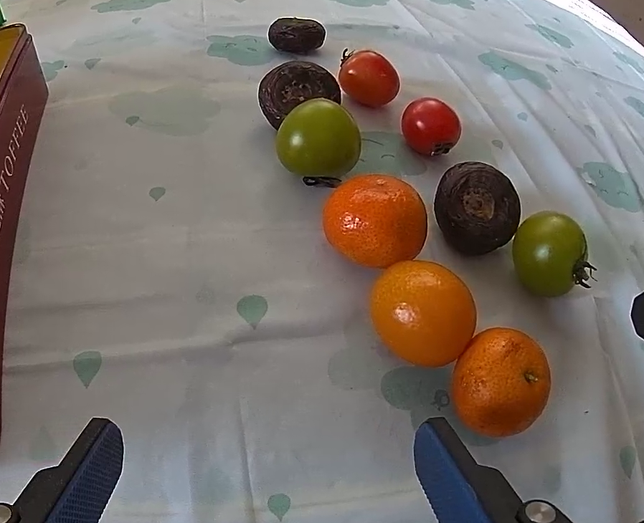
point (339, 156) depth - 7.3 inches
camera range to point (49, 332) - 5.7 inches
distance from point (348, 373) to point (236, 238) - 2.8 inches
far object point (409, 169) vs point (348, 373) - point (409, 169)
depth at point (581, 400) - 6.3 inches
depth difference (point (110, 64) farther than point (236, 238)) - 2.6 inches
point (339, 156) to point (581, 400) dist - 5.8 inches
